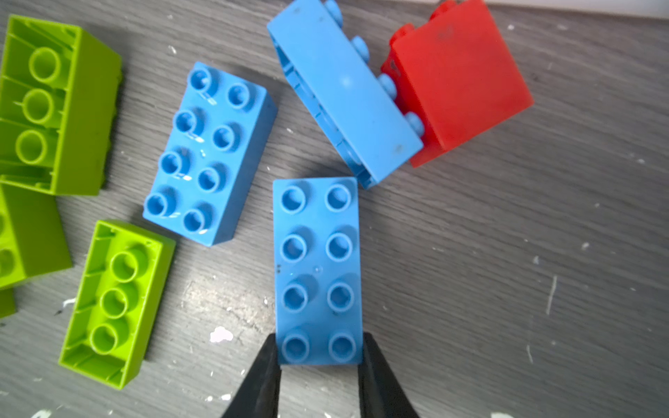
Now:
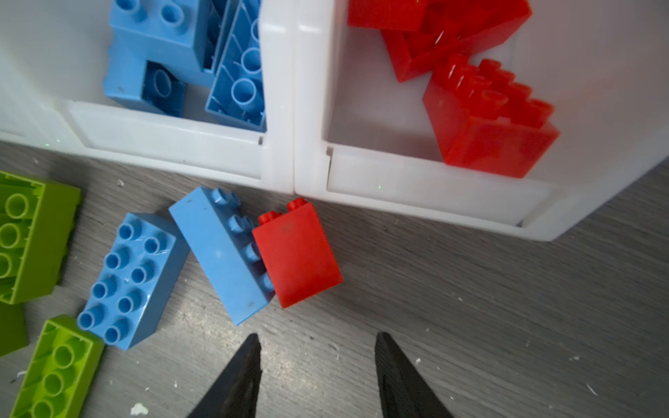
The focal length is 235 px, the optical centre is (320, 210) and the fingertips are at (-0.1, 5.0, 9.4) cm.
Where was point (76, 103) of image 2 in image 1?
out of view
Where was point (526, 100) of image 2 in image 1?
out of view
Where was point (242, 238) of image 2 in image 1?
[372, 67]
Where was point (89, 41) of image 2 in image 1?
out of view
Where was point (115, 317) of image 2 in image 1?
[193, 202]
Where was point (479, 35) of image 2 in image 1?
out of view
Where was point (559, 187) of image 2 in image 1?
out of view
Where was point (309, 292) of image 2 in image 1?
[483, 124]
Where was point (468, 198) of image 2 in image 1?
out of view
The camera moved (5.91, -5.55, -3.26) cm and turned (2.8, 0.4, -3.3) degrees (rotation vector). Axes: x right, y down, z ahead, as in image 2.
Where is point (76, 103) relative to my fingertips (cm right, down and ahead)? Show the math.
Same point in image 1: out of view, so can't triangulate
Estimated depth ≈ 10.5 cm
Right of the camera ≈ -10.9 cm
Down from the camera ≈ -4.5 cm
From the fingertips = (right, down, depth) − fingertips = (-10.9, -4.5, 10.5) − (-0.1, 5.0, 9.4) = (-10.8, -9.5, 1.1) cm
Between the fingers? no
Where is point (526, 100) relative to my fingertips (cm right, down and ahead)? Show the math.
Same point in image 1: out of view, so can't triangulate
Estimated depth ≈ 8.5 cm
Right of the camera ≈ 7.5 cm
Down from the camera ≈ -3.8 cm
From the fingertips = (right, down, depth) − fingertips = (7.5, -3.8, 8.5) − (-0.1, 5.0, 9.4) = (7.6, -8.8, -0.9) cm
Between the fingers? no
